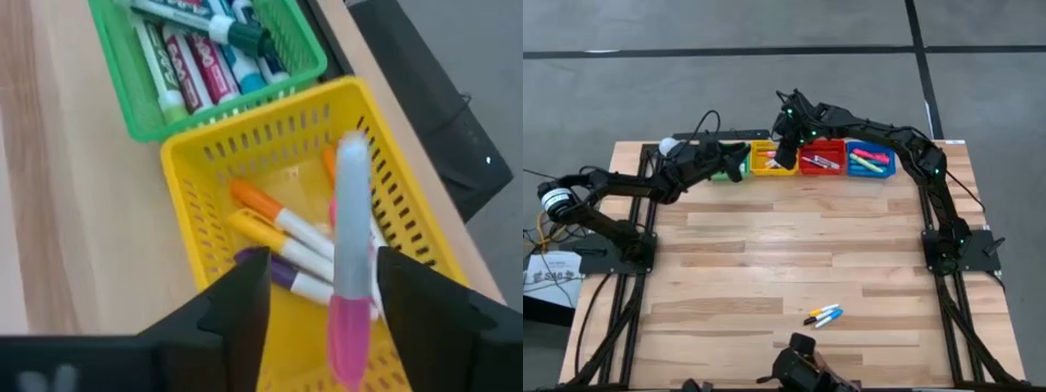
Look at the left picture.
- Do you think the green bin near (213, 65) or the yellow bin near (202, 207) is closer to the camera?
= yellow bin
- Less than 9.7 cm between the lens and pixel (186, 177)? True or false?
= false
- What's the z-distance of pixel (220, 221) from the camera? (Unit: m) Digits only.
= 0.216
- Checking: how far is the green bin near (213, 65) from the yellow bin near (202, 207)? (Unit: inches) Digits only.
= 4.1
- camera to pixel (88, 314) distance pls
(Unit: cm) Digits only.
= 22.2
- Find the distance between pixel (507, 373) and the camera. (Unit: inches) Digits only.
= 1.9
